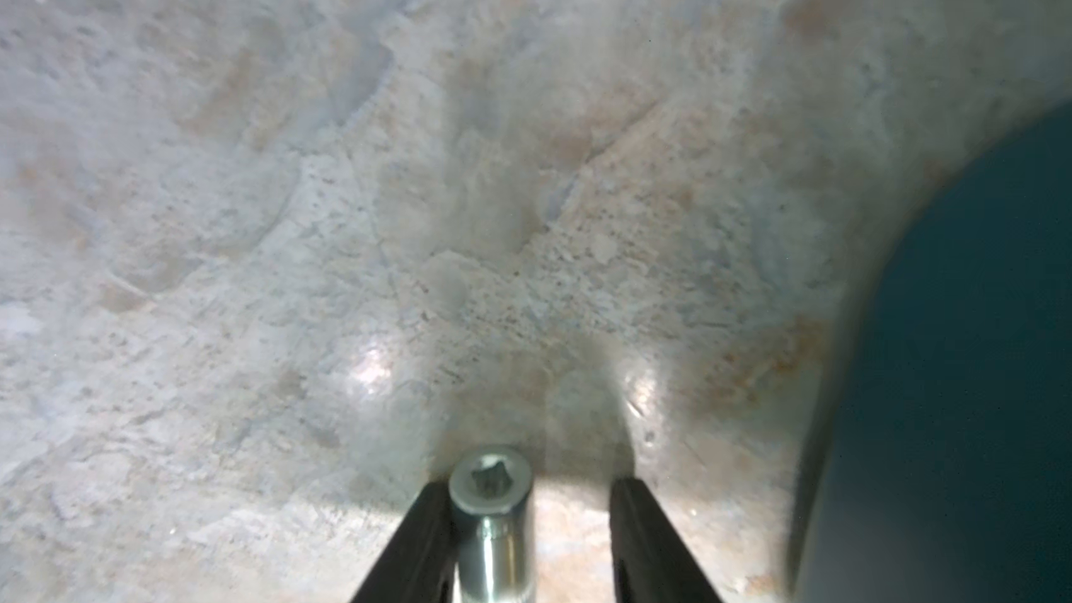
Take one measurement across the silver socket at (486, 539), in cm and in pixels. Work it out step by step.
Physical span ≈ 1.6 cm
Edge pixels: (457, 540), (533, 538)
Span in pixels = √((533 - 457)² + (540 - 538)²) = 76 px
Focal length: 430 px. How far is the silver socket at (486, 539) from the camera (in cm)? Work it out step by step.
Depth = focal length · physical span / span in pixels = 430 · 1.6 / 76 = 9.1 cm
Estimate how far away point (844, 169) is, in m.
0.076
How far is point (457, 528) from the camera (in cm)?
8.6
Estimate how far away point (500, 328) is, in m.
0.084
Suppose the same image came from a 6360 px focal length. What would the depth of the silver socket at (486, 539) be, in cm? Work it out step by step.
Depth = focal length · physical span / span in pixels = 6360 · 1.6 / 76 = 133.9 cm
